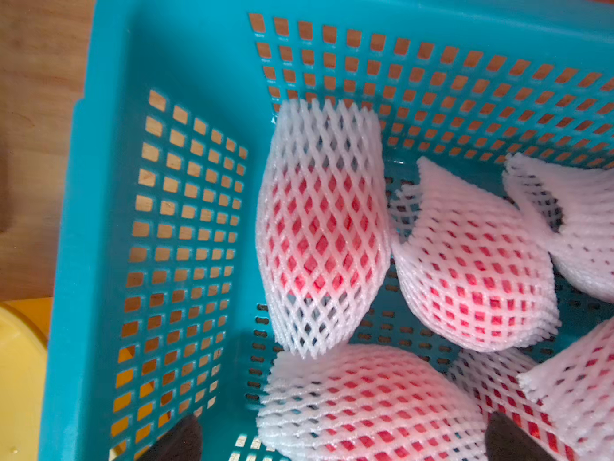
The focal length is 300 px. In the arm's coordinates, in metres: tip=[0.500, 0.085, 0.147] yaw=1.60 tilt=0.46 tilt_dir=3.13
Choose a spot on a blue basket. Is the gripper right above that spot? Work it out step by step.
Blue basket: pixel (571, 82)
Spot straight below the gripper: (344, 355)
Error right in the image: about 0.102 m
Error up in the image: about 0.125 m
Image right, in the arm's axes = (cos(yaw), sin(yaw)) = (cos(1.60), sin(1.60)) = (-0.029, 1.000)
Image up, in the arm's axes = (-sin(yaw), cos(yaw)) = (-1.000, -0.029)
Move = error right * image right + error up * image up = 0.102 * (-0.029, 1.000) + 0.125 * (-1.000, -0.029) = (-0.128, 0.098) m
Goal = tip + move = (0.500, 0.085) + (-0.128, 0.098) = (0.372, 0.183) m
Length of the move = sqrt((-0.128)^2 + 0.098^2) = 0.161 m
Lined up (within 0.02 m)? 0.161 >= 0.02, so no
